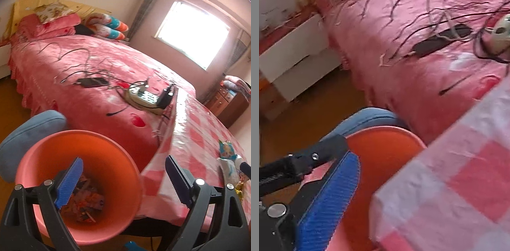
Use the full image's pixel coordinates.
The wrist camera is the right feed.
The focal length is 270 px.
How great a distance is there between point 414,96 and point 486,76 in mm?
158

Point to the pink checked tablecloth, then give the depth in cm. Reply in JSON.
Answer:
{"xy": [492, 176], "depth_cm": 19.7}

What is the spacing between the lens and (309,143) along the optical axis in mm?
1504

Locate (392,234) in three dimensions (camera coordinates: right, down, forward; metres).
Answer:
(0.002, 0.087, 0.208)

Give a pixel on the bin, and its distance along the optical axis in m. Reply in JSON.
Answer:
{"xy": [377, 145], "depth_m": 0.433}

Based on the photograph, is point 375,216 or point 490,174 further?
point 375,216

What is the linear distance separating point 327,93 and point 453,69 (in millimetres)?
1424

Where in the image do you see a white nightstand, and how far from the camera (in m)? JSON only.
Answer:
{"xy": [293, 61], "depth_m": 1.633}

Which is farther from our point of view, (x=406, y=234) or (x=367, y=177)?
(x=367, y=177)

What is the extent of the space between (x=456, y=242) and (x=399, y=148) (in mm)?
243

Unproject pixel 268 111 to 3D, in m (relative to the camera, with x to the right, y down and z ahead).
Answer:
(-0.863, -0.071, 1.884)

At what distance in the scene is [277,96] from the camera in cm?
184.5

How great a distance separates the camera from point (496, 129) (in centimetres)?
22.4

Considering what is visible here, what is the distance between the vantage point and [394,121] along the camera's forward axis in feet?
1.782

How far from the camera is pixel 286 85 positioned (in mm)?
1748

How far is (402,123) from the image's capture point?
55.7 centimetres

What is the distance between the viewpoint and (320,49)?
65.20 inches

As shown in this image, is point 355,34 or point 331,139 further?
point 355,34

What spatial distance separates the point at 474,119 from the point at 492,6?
483 millimetres

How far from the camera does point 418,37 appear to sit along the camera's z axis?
639 millimetres
